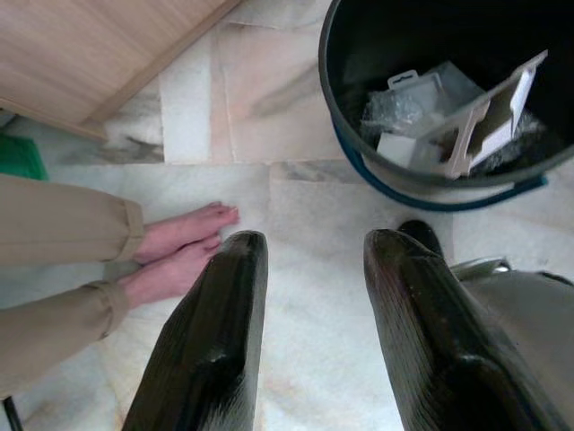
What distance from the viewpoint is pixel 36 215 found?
0.444m

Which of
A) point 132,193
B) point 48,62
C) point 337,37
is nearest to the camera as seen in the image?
point 337,37

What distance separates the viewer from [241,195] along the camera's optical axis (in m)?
0.691

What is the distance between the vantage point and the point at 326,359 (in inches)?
24.45

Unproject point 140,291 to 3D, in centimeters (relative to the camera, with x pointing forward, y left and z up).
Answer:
(64.5, 26.3, -13.4)

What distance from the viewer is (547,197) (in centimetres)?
56.0

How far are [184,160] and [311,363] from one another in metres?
0.452

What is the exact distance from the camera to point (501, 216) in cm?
57.4

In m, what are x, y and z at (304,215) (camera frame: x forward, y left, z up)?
(0.657, -0.028, -0.001)

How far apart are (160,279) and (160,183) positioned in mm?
201

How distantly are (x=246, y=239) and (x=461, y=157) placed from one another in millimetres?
320

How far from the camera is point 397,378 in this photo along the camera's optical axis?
0.263ft

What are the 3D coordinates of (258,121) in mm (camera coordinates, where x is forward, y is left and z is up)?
(693, 58, 177)

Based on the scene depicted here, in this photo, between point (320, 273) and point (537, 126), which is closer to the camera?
point (537, 126)

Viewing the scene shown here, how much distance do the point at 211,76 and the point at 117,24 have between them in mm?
198

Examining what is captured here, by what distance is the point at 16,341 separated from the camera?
17.55 inches

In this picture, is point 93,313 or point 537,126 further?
point 93,313

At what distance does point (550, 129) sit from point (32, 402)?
41.99 inches

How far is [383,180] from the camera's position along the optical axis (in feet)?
1.434

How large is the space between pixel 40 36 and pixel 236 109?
0.317 meters

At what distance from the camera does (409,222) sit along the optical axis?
610 millimetres

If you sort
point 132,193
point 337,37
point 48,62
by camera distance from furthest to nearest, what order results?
point 132,193 → point 48,62 → point 337,37
